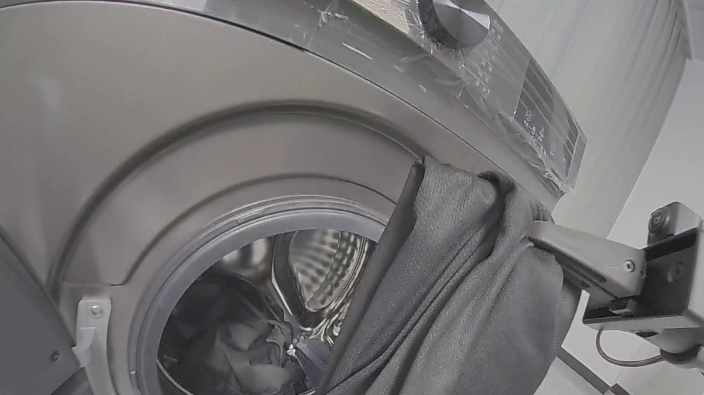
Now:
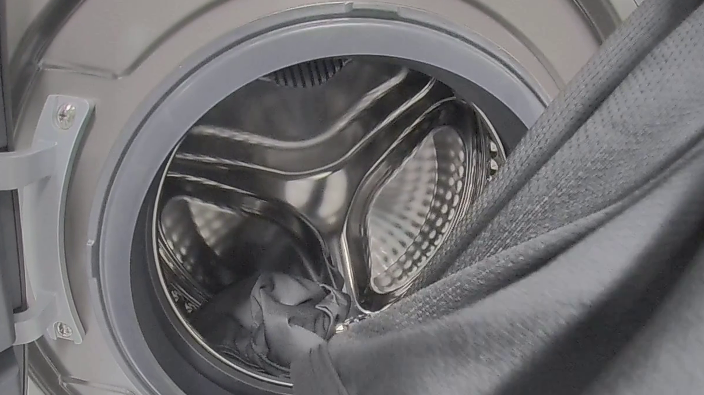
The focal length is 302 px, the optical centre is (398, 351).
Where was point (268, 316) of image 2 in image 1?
[233, 362]
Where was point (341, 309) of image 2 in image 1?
[286, 336]
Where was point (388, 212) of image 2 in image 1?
[304, 249]
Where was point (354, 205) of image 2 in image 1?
[276, 251]
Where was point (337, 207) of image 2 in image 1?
[263, 255]
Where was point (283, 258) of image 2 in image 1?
[229, 305]
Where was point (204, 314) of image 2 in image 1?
[183, 368]
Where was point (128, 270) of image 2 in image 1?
[157, 379]
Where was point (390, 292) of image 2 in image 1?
[320, 310]
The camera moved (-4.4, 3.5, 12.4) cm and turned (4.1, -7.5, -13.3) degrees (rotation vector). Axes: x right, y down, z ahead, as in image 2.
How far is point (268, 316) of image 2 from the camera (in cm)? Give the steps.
In image 1: (233, 362)
Lens distortion: too large to triangulate
Depth by eye ≈ 30.9 cm
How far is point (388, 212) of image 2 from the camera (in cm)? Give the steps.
In image 1: (304, 249)
Lens distortion: too large to triangulate
Depth by eye ≈ 45.0 cm
